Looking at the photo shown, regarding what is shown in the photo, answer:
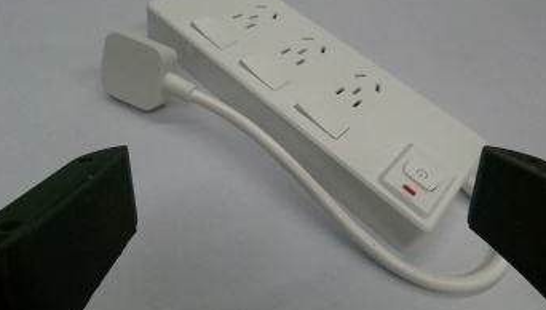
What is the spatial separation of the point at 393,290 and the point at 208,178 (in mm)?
105

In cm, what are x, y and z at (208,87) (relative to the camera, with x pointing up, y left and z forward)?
(4.3, 4.0, 21.7)

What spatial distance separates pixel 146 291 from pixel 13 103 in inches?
5.02

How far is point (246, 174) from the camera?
185 mm

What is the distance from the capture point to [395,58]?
28.0 cm

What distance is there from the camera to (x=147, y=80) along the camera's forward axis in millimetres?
184

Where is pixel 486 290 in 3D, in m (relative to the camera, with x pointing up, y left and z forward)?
(-0.067, -0.106, 0.170)

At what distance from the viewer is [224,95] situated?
210 millimetres

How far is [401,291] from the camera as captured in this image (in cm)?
16.1

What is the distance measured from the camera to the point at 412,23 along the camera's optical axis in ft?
1.066

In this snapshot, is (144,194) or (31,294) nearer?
(31,294)

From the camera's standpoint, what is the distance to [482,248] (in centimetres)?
18.4

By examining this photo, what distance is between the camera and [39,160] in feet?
0.547

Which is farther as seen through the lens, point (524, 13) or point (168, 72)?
point (524, 13)

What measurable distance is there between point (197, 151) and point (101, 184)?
113 millimetres

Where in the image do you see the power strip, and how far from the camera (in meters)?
(316, 107), 0.191 meters

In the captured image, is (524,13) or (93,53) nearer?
(93,53)

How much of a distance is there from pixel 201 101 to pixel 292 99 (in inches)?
1.94
